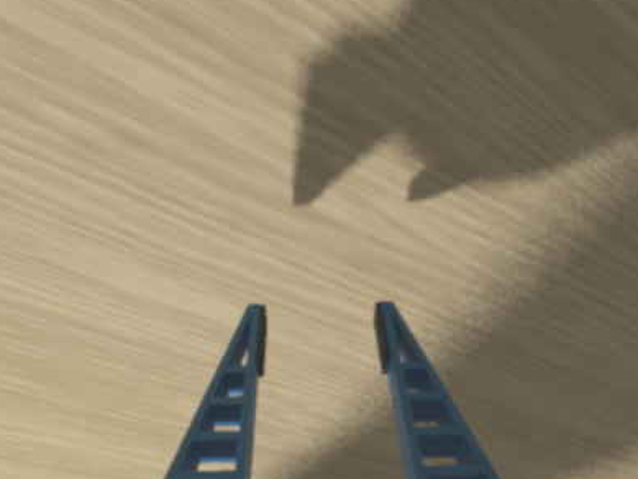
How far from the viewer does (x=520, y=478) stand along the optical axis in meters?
0.342

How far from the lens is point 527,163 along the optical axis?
0.555ft

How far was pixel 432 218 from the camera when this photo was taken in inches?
7.20

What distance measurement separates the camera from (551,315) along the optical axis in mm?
224

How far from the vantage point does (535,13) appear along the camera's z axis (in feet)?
0.450

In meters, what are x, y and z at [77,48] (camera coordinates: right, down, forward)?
(-0.070, -0.055, 0.136)

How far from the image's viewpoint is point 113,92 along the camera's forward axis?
0.145 metres

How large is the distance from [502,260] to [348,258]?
6.6 centimetres

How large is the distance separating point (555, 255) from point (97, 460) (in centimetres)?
29.4

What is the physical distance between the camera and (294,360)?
237 millimetres

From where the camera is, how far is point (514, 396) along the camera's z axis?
0.882ft

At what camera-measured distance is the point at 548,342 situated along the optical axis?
23.7 centimetres

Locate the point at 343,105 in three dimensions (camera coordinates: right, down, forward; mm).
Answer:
(8, -43, 152)

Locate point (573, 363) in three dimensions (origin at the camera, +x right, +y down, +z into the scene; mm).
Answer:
(136, 66, 250)
